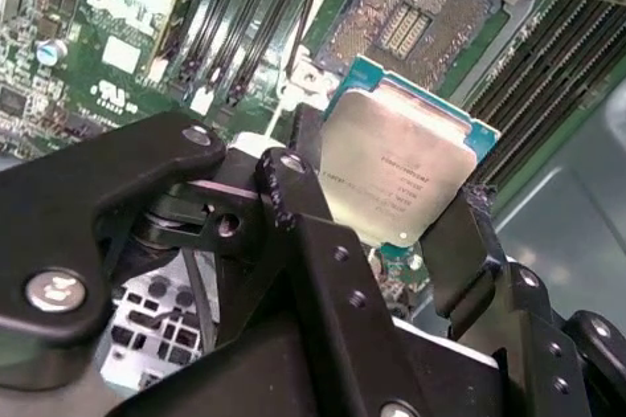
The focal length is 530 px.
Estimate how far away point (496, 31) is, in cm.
20.6
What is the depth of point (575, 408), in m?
0.082
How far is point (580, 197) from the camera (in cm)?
21.5
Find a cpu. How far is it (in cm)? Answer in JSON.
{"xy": [396, 164], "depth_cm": 14.4}
